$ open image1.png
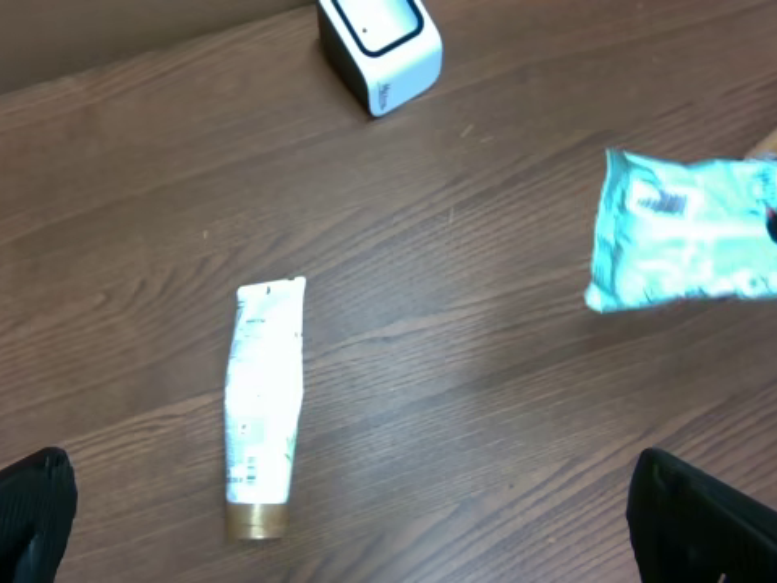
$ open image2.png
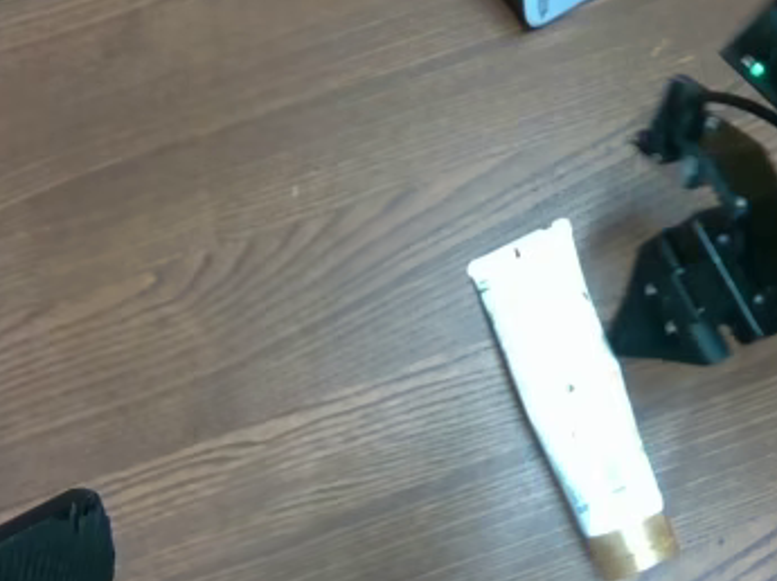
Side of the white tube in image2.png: right.
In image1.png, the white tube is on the left.
